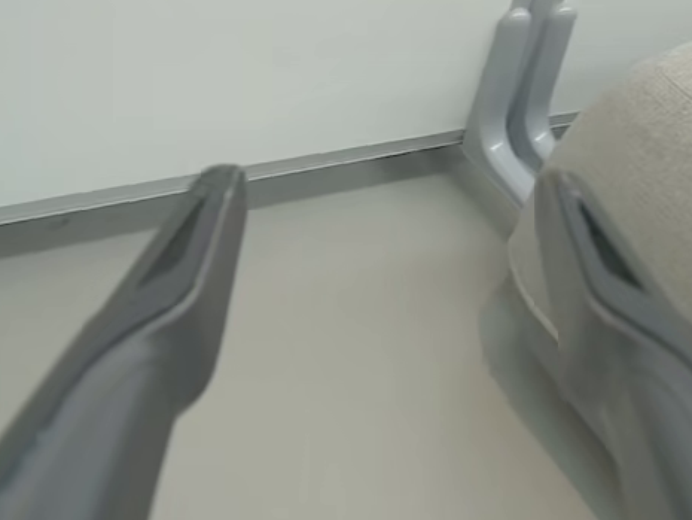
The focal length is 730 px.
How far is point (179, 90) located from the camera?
0.61 meters

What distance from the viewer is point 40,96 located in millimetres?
555

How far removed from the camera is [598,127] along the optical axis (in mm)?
514

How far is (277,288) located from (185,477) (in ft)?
0.67

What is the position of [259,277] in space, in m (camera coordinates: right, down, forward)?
(-0.082, 0.015, 0.710)

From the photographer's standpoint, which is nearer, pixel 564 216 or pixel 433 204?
pixel 564 216

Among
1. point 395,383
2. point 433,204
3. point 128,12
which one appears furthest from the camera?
point 433,204

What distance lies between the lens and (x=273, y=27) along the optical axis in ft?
2.00

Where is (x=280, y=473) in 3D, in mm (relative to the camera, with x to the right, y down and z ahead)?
(-49, 160, 581)

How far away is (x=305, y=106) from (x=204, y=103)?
0.344 ft

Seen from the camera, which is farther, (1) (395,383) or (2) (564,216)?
(1) (395,383)

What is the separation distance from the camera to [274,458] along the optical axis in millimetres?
589

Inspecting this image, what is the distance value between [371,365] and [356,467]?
100 mm

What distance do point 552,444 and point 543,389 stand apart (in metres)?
0.06

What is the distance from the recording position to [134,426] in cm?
7.3

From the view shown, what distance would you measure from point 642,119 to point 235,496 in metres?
0.40

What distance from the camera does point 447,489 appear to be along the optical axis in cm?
59.7

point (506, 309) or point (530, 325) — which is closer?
point (530, 325)

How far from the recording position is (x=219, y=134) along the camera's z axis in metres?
0.67

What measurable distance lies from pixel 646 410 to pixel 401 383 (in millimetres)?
589

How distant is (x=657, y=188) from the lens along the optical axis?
46.7cm

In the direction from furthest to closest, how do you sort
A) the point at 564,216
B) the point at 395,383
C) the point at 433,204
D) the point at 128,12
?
the point at 433,204, the point at 395,383, the point at 128,12, the point at 564,216

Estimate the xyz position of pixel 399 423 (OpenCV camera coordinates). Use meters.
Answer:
(0.046, 0.135, 0.629)
